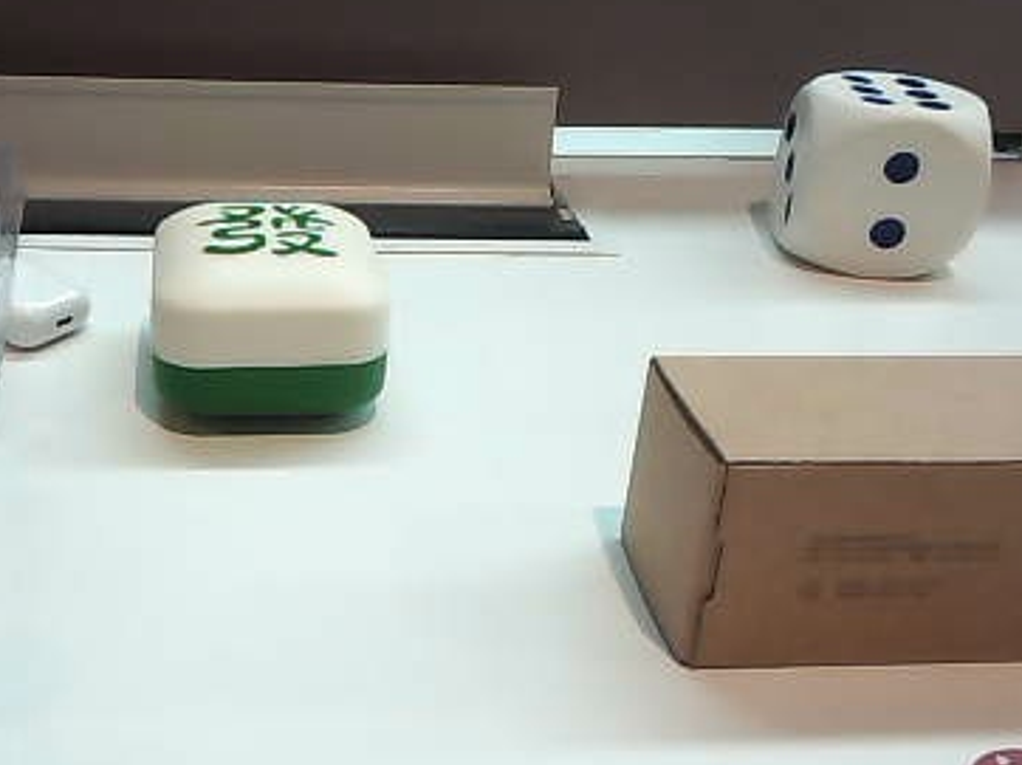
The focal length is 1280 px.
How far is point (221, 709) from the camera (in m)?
0.342
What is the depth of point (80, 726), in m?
0.334
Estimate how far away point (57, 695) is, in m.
0.345
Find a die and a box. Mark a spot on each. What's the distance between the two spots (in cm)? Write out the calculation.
Die: at (879, 196), depth ≈ 60.2 cm
Box: at (828, 509), depth ≈ 34.4 cm
Offset in the image plane ≈ 17.3 cm
Depth offset = 60.2 − 34.4 = 25.8 cm
Straight-line distance = √(offset in the image plane² + depth offset²) = √(17.3² + 25.8²) = 31.1 cm
